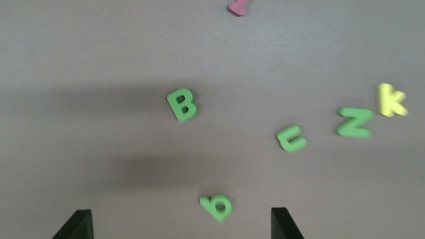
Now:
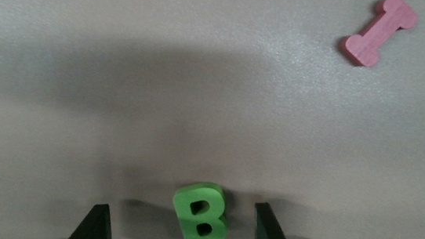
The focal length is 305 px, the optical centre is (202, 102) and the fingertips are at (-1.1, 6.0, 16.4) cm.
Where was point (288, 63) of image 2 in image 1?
[208, 22]
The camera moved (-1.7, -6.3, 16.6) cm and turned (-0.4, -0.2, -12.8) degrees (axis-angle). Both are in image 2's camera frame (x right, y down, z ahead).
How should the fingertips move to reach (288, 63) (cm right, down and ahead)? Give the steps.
In image 1: (208, 22)
Lens distortion: small
With the camera's turn undone = (208, 22) rotated by (0.4, 0.2, 12.8) degrees = (227, 23)
Disparity in x = 227 - 288 = -61 px
Pixels from centre = 227 - 202 = 25 px
Depth = (focal length * move right - pixels from centre * move ahead) / disparity = (305 * (-1.7) - 25 * 16.6) / (-61) = (-518.5 - 415) / (-61) = -933.5 / (-61) = 15.3 cm
Right of the camera = (x - centre x) * depth / focal length = (288 - 202) * 15.3 / 305 = 4.3 cm
Down from the camera = (y - centre y) * depth / focal length = (63 - 102) * 15.3 / 305 = -2.0 cm
From the fingertips = (right, down, depth) - fingertips = (4.3, -2.0, 15.3) - (-1.1, 6.0, 16.4) = (5.4, -8.0, -1.1) cm
Would the fingertips close on that exact spot? no
